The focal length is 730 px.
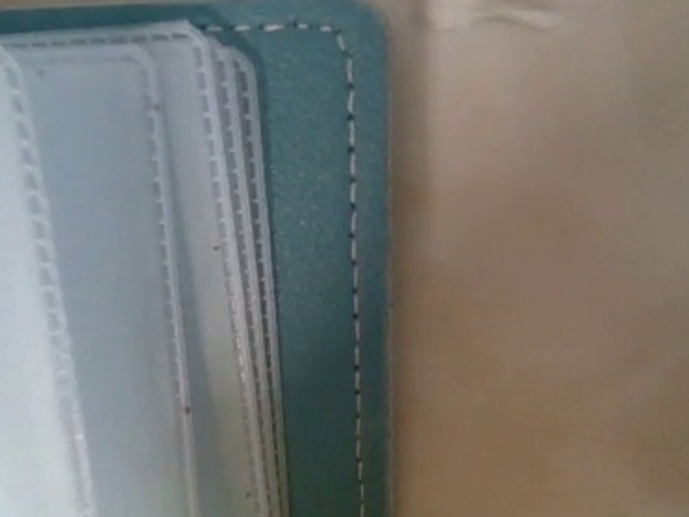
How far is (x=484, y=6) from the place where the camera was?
0.073 m

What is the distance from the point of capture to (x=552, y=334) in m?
0.079

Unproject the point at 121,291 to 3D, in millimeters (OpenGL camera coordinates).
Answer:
(-25, -4, -82)

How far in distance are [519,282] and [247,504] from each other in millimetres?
43

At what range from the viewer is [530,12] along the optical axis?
73 millimetres

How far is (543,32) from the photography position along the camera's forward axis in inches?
2.86

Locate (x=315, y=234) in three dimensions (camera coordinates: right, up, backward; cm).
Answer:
(-0.3, 0.3, -8.0)

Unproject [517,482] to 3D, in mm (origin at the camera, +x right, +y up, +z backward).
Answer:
(20, -26, -84)

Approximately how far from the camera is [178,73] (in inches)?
3.03

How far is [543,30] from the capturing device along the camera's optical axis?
7.3cm

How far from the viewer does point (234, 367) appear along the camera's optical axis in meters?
0.084

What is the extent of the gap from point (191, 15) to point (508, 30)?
3.3cm

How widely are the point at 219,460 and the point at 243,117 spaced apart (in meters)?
0.040

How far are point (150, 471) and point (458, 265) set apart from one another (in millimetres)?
45

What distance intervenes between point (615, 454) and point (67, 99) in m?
0.071

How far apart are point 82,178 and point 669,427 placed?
6.9 cm

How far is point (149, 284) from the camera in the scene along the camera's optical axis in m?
0.082

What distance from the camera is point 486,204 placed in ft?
0.255
